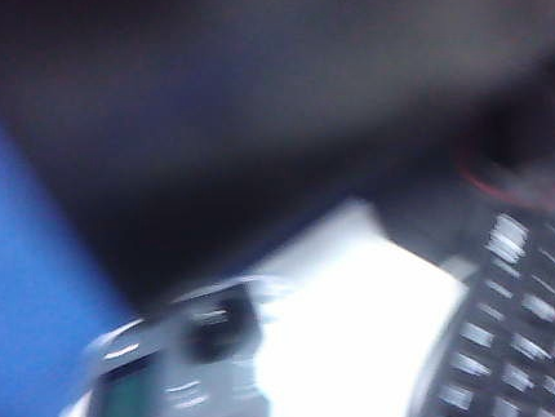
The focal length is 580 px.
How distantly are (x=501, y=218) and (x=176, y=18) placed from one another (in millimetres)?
244

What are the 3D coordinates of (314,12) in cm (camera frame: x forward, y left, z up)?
(22.3, -1.4, 7.4)

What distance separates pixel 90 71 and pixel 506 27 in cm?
19.7

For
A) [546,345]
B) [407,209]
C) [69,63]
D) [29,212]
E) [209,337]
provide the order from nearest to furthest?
[69,63]
[29,212]
[546,345]
[209,337]
[407,209]

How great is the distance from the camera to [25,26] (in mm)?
179

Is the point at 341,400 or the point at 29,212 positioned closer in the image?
the point at 29,212

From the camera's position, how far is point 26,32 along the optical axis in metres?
0.180

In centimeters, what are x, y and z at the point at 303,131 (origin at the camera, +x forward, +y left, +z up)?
(25.1, -1.1, 3.3)

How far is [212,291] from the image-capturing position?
36.5 centimetres

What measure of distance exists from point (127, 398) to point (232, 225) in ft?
0.490

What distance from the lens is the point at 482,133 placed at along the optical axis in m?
0.432

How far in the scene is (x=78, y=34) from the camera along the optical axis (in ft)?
0.614

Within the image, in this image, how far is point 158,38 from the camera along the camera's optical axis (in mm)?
200

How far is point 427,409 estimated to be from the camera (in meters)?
0.292

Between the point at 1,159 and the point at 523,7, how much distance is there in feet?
0.778

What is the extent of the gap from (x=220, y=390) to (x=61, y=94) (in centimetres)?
18.8

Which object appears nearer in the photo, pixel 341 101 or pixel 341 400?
pixel 341 101

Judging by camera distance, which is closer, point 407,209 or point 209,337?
point 209,337

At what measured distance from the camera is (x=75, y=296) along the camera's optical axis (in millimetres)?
305

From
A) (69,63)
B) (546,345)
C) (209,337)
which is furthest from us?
(209,337)

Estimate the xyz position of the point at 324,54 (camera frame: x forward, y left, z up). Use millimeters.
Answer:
(236, -19, 62)

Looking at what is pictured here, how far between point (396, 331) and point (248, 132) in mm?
187

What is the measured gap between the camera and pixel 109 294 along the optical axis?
251 millimetres
